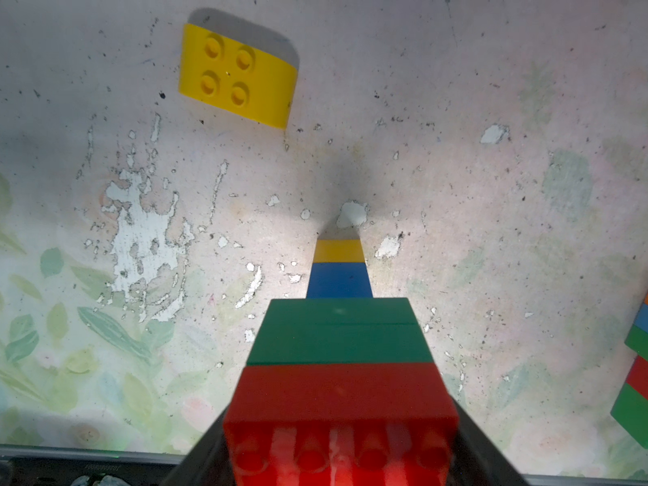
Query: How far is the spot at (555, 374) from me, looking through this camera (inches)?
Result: About 9.0 in.
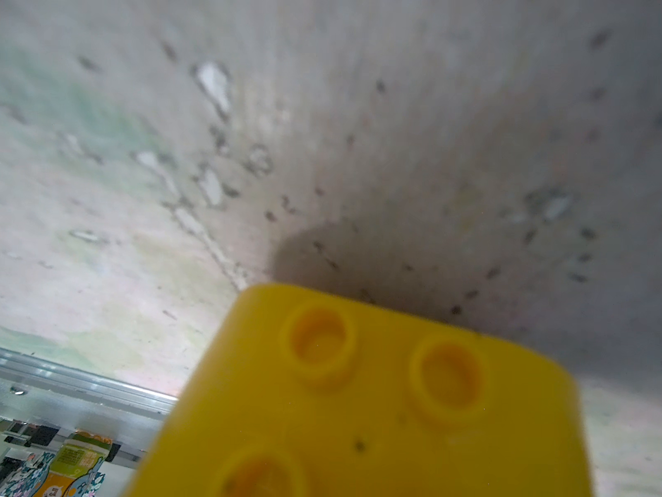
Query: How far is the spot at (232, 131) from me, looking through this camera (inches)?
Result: About 1.6 in.
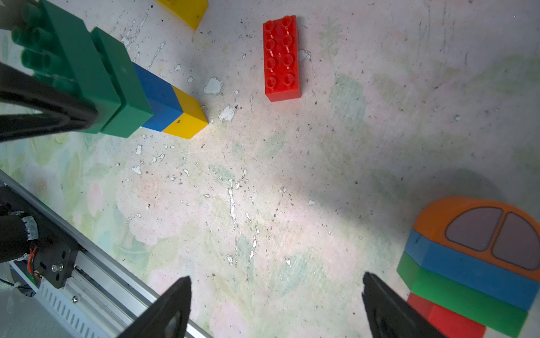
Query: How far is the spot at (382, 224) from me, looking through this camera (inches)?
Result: About 6.7 in.
